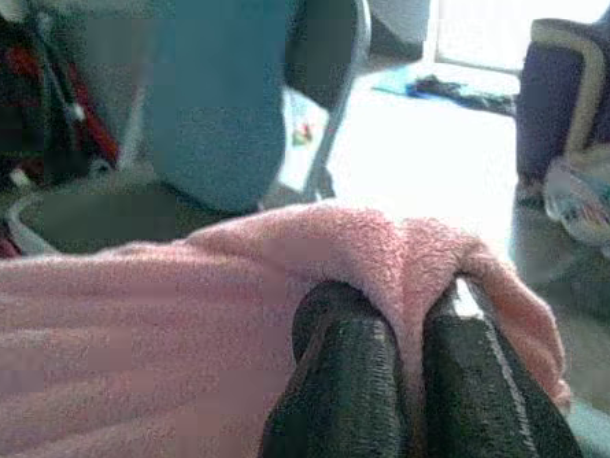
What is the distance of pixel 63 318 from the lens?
0.394ft

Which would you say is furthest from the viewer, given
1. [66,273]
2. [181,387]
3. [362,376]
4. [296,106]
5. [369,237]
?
[296,106]

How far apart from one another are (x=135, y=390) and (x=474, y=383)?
0.225 feet

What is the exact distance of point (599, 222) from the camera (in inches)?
42.25

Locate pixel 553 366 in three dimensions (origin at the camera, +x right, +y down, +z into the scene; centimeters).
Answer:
(4.7, 2.6, 10.0)

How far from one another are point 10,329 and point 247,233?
55mm

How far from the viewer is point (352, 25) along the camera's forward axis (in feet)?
2.244

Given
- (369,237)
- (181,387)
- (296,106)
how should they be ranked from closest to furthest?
(369,237) → (181,387) → (296,106)

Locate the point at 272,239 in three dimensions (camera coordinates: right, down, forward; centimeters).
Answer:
(-0.6, 0.2, 10.5)

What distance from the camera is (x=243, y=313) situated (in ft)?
0.353

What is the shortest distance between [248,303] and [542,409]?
0.061 m

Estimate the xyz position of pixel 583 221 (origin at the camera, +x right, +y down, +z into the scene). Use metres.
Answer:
(0.563, -0.015, 1.079)

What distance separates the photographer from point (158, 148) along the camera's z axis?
33.91 inches

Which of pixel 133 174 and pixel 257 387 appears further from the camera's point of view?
pixel 133 174

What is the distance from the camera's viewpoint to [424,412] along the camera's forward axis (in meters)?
0.066

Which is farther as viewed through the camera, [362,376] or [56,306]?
[56,306]

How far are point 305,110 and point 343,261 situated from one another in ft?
2.204

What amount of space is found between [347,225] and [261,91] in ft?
2.176

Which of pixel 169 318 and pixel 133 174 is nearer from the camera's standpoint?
pixel 169 318

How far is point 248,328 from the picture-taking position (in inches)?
4.19

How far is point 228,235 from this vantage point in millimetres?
116

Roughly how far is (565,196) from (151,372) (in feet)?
3.988

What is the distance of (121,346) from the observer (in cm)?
11.2
